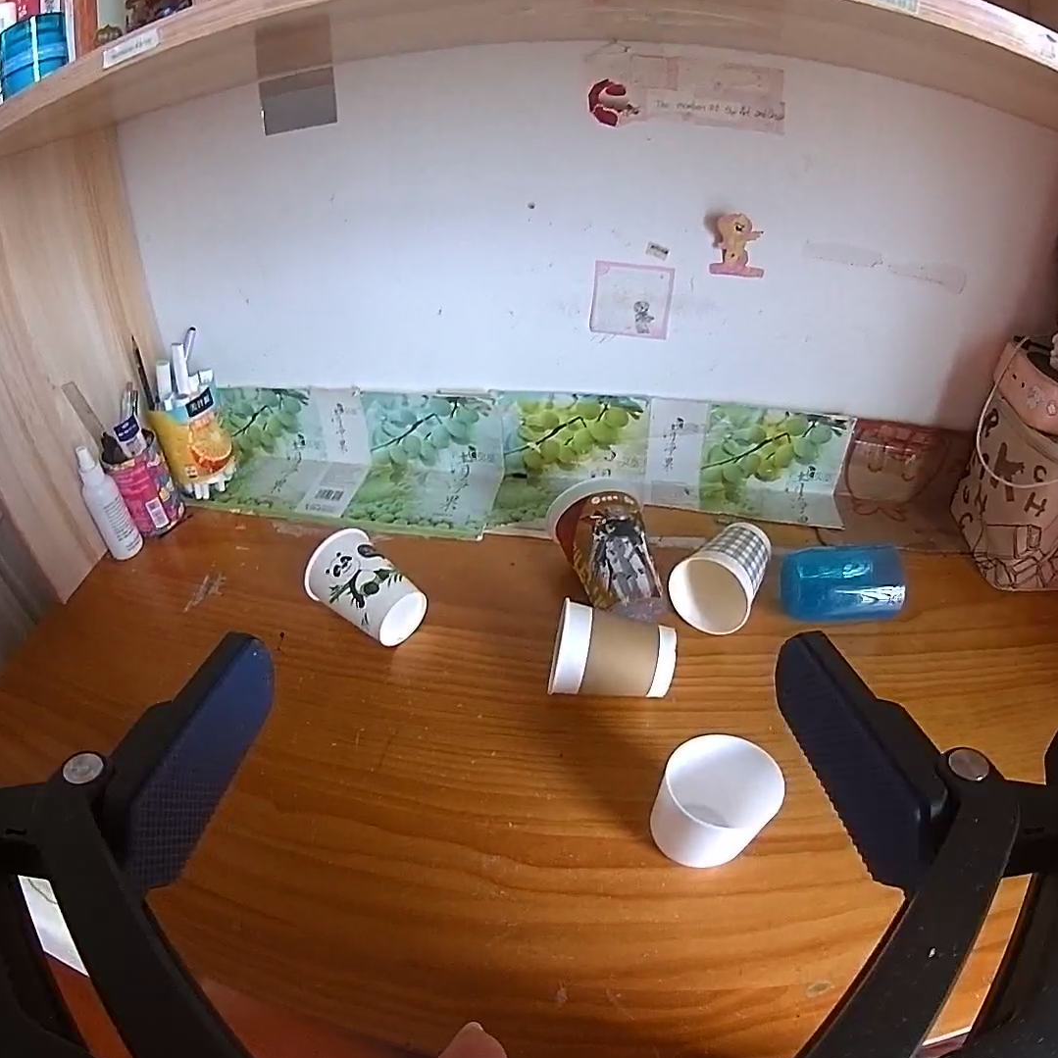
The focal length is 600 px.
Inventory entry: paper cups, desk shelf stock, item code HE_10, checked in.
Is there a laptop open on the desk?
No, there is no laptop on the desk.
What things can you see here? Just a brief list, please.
Cups, pen holders, a white bottle, a bag, wall stickers, gripper jaws
Estimate the camera's range to the checked cup at [719, 576]. Give it in cm.
46.4 centimeters
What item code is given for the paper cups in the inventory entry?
HE_10
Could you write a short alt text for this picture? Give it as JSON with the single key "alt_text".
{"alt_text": "Two dark gripper jaws reach over a wooden desk with several cups on it, most lying on their sides, in front of a white wall with stickers."}
Check the length of the panda-print cup at [366, 586]. Give it in cm.
10.7 centimeters
